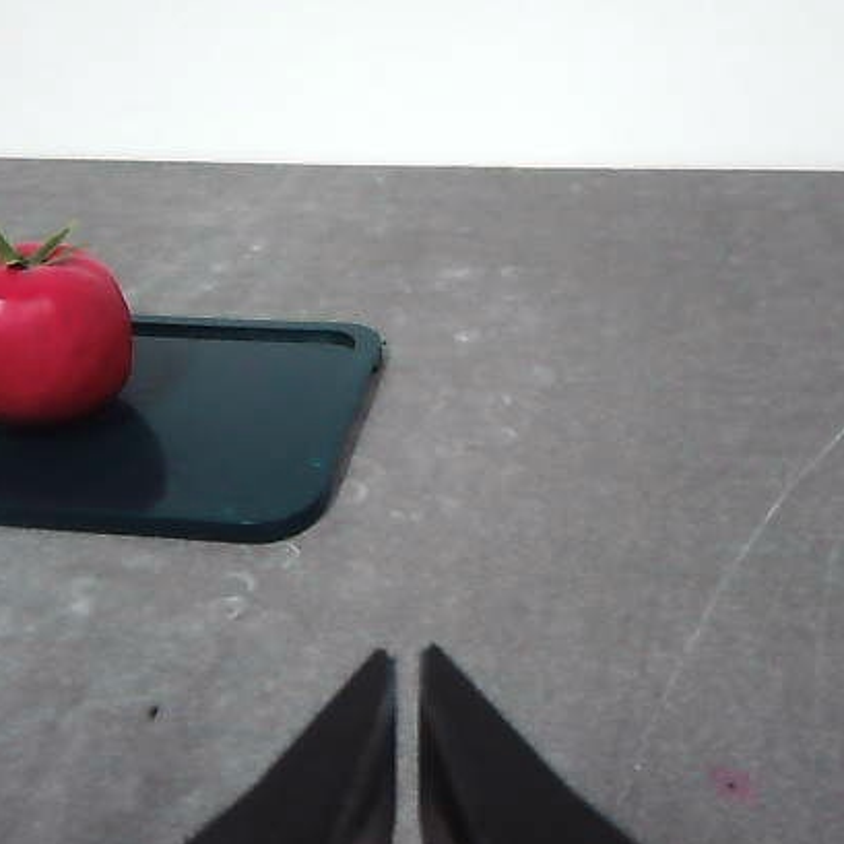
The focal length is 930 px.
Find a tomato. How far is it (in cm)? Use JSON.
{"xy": [29, 333], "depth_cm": 35.3}
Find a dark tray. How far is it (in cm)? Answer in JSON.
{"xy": [223, 442], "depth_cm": 38.0}
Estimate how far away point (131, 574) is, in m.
0.319
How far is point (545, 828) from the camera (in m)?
0.079
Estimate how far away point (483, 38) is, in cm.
64.8
